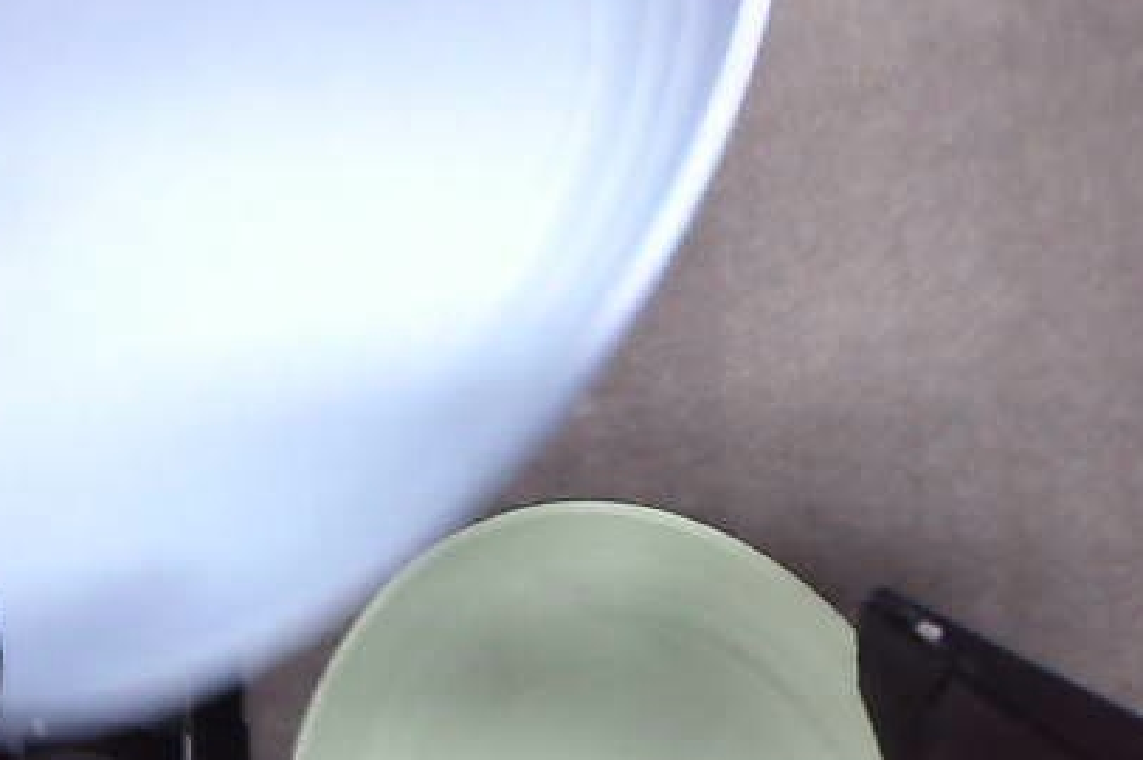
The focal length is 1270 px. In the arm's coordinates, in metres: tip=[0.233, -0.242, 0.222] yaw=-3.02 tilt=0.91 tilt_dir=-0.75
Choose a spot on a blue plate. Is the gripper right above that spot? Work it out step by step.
Blue plate: pixel (190, 184)
Spot straight below the gripper: (1030, 706)
Offset right in the image ≈ -0.077 m
Offset up in the image ≈ 0.085 m
Image right, in the arm's axes = (cos(yaw), sin(yaw)) = (cos(-3.02), sin(-3.02)) = (-0.993, -0.121)
Image up, in the arm's axes = (-sin(yaw), cos(yaw)) = (0.121, -0.993)
Move = offset right × image right + offset up × image up = -0.077 × (-0.993, -0.121) + 0.085 × (0.121, -0.993) = (0.087, -0.075) m
New position = tip + move = (0.233, -0.242) + (0.087, -0.075) = (0.320, -0.317) m
Distance to move = √(0.087² + (-0.075)²) = 0.115 m
Lined up (within 0.02 m)? 0.115 ≥ 0.02, so no
